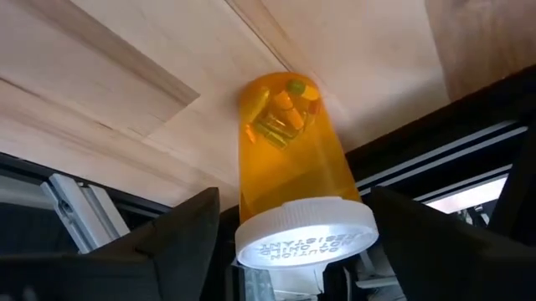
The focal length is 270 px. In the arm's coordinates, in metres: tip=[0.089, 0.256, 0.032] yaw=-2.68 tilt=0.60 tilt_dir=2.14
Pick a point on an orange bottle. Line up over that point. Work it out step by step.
Orange bottle: pixel (292, 159)
Spot straight below the gripper: (300, 196)
Offset right in the image ≈ -0.005 m
Offset up in the image ≈ 0.025 m
Image right, in the arm's axes = (cos(yaw), sin(yaw)) = (cos(-2.68), sin(-2.68)) = (-0.895, -0.445)
Image up, in the arm's axes = (-sin(yaw), cos(yaw)) = (0.445, -0.895)
Move = offset right * image right + offset up * image up = -0.005 * (-0.895, -0.445) + 0.025 * (0.445, -0.895) = (0.016, -0.020) m
Target = tip + move = (0.089, 0.256) + (0.016, -0.020) = (0.105, 0.236) m
Length of the move = sqrt(0.016^2 + (-0.020)^2) = 0.026 m
Already lined up (within 0.02 m)? 0.026 >= 0.02, so no
